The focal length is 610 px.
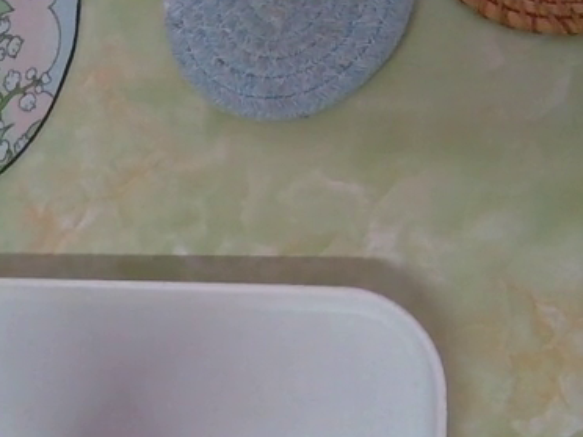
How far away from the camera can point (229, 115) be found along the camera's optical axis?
248 mm

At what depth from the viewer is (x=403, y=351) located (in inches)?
8.40

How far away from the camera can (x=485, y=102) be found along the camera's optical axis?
0.219m

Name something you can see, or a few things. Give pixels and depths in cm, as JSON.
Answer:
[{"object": "tabletop", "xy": [561, 262], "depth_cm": 20.6}]

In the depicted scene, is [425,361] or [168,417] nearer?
[425,361]

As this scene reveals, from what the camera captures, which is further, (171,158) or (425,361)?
(171,158)

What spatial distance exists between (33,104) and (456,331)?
0.207m

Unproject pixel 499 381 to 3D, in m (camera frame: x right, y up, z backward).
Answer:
(0.071, -0.056, -0.207)

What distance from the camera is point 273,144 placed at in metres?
0.241

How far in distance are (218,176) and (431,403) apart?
0.118 meters

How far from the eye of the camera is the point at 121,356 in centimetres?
24.7

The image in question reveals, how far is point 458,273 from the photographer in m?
0.215

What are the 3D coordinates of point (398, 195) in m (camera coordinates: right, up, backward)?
(0.039, 0.009, -0.224)

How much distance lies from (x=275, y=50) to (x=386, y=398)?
5.39 inches

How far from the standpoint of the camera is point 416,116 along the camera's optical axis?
0.741ft

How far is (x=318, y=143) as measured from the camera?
23.6cm

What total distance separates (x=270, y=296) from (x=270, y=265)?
0.049 feet

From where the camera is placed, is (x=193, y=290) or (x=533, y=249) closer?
(x=533, y=249)
